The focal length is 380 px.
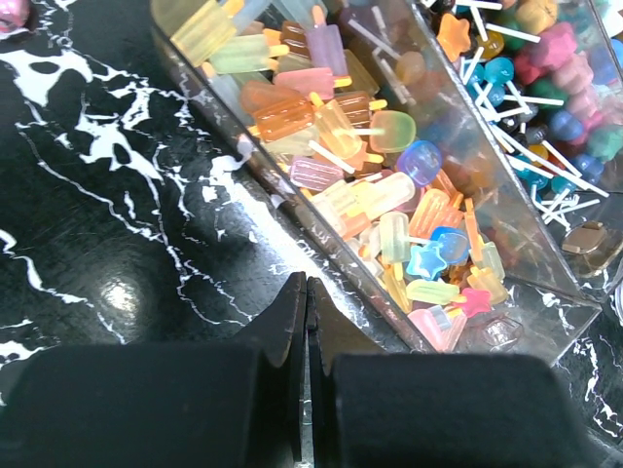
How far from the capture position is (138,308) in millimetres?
180

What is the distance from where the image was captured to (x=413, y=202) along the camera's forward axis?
19.9cm

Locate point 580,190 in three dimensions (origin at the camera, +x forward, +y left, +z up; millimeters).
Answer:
(240, -171, 30)

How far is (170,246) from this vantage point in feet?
0.593

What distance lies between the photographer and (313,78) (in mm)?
173

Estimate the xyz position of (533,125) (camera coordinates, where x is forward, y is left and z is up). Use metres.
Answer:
(0.227, -0.133, 0.068)

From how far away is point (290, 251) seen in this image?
0.202 meters

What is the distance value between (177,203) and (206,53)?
0.221ft

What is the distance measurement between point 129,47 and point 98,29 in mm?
13

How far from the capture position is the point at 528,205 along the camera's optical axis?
17.4 cm

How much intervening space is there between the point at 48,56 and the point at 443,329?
231mm

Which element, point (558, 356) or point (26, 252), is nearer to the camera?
point (26, 252)

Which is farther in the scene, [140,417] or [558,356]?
[558,356]

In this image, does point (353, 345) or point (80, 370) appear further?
point (353, 345)

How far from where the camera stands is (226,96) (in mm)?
165

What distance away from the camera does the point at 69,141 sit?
160 mm

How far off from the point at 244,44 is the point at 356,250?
10.7 cm

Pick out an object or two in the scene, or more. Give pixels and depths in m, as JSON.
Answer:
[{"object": "candies", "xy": [390, 132], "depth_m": 0.188}]
